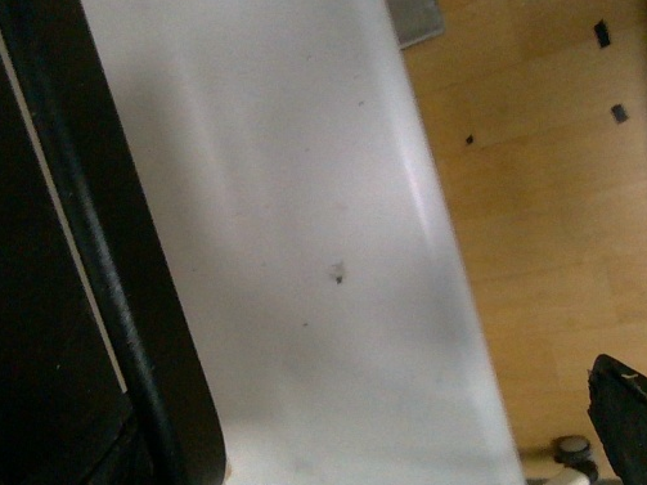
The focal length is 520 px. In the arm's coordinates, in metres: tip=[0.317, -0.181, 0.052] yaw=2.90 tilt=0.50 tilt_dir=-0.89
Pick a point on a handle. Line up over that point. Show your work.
Handle: at (156, 453)
Spot straight below the gripper: (526, 163)
Error right in the picture ≈ -0.024 m
Error up in the picture ≈ -0.007 m
Picture right, in the arm's axes = (cos(yaw), sin(yaw)) = (cos(2.90), sin(2.90)) = (-0.971, 0.239)
Picture up, in the arm's axes = (-sin(yaw), cos(yaw)) = (-0.239, -0.971)
Move = error right × picture right + error up × picture up = -0.024 × (-0.971, 0.239) + (-0.007) × (-0.239, -0.971) = (0.025, 0.001) m
New position = tip + move = (0.317, -0.181) + (0.025, 0.001) = (0.342, -0.180) m
Length of the move = √(0.025² + 0.001²) = 0.025 m
Lined up before moving (within 0.02 m)? 0.025 ≥ 0.02, so no
